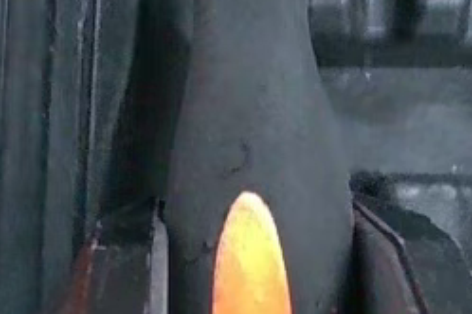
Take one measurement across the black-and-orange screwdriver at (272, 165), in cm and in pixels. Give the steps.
Physical span: about 1.9 cm
Endpoints: (172, 167), (346, 164)
Apparent span = sqrt((346 - 172)^2 + (167 - 164)^2) = 174 px
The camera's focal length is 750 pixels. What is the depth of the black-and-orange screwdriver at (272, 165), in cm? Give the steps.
Depth = focal length * physical span / apparent span = 750 * 1.9 / 174 = 8.2 cm
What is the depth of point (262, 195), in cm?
7.6
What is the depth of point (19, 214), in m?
0.097
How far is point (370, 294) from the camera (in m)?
0.077
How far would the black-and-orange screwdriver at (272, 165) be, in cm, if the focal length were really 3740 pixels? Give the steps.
Depth = focal length * physical span / apparent span = 3740 * 1.9 / 174 = 40.8 cm
